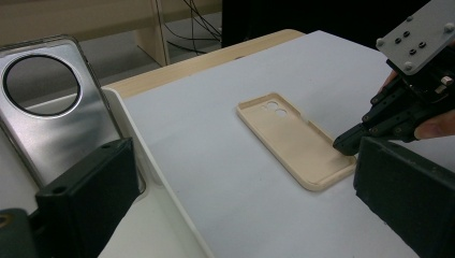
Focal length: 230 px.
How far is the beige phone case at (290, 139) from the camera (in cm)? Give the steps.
Real size ≈ 17.1 cm
Opposite edges: (245, 101), (339, 180)
Size in pixels = √((339 - 245)² + (180 - 101)²) = 123 px
Distance = focal length · real size / size in pixels = 230 · 17.1 / 123 = 32.0 cm
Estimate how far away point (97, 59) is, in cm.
189.7
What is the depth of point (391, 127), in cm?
23.0
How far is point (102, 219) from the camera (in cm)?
7.0
